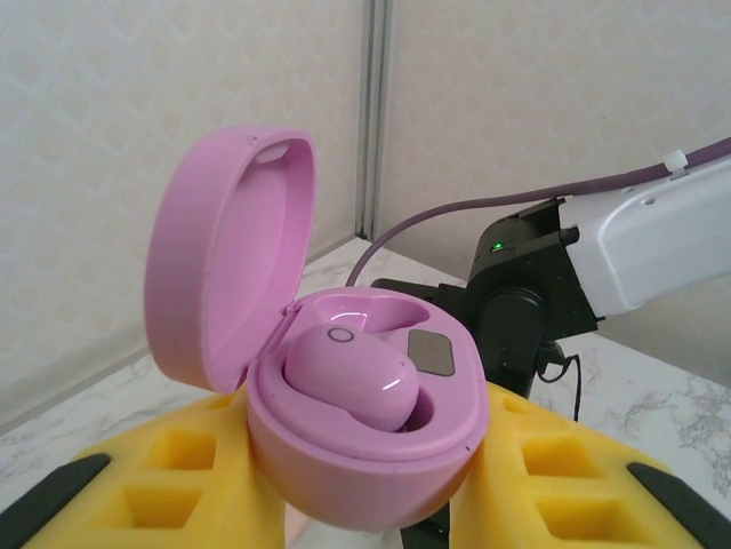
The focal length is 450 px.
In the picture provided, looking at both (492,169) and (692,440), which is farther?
(492,169)

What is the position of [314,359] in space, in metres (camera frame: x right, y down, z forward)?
(-0.007, 0.013, 0.070)

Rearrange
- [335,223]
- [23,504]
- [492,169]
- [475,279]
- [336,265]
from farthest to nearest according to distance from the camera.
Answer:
[335,223] > [336,265] > [492,169] > [475,279] > [23,504]

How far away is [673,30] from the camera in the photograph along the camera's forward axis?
1.686ft

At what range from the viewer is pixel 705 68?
1.672 ft

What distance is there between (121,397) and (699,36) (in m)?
0.77

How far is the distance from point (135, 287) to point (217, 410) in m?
0.54

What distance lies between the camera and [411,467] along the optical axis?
0.200 ft

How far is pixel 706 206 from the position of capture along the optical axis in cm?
20.5

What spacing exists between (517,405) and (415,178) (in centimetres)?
77.2

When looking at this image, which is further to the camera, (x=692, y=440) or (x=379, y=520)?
(x=692, y=440)

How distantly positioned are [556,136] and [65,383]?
720mm

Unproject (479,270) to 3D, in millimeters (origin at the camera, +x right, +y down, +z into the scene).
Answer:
(67, -2, 257)

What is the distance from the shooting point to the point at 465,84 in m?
0.69

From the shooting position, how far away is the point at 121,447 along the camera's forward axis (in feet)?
0.21

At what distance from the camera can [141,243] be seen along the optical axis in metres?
0.54

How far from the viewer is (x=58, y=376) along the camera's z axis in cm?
51.8

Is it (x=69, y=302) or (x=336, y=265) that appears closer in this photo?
(x=69, y=302)

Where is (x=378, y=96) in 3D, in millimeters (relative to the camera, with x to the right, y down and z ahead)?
(29, -310, 781)

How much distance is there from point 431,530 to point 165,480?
0.31 meters

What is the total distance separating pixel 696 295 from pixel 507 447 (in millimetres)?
701

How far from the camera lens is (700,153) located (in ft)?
0.69

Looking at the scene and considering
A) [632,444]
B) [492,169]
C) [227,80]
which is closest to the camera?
[632,444]
